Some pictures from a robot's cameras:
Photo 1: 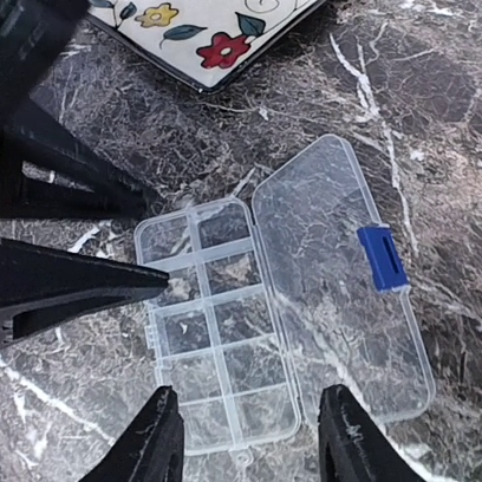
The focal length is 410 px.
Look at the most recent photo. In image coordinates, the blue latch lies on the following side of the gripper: right.
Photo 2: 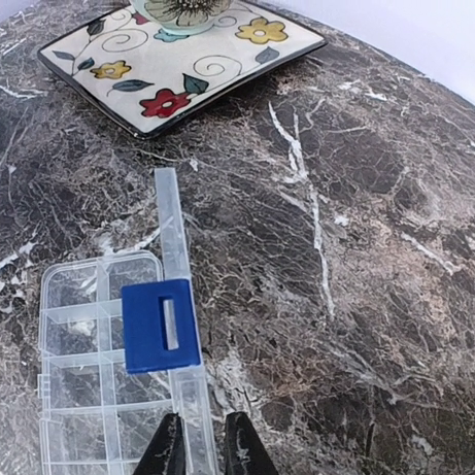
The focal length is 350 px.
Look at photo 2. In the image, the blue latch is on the left.
